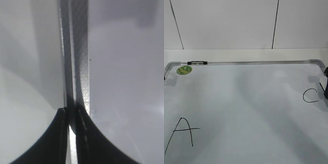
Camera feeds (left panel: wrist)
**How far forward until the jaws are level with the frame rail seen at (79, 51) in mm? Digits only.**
22

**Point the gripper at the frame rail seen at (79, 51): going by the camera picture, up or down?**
up

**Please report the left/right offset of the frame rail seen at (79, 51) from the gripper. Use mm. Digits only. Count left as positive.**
-5

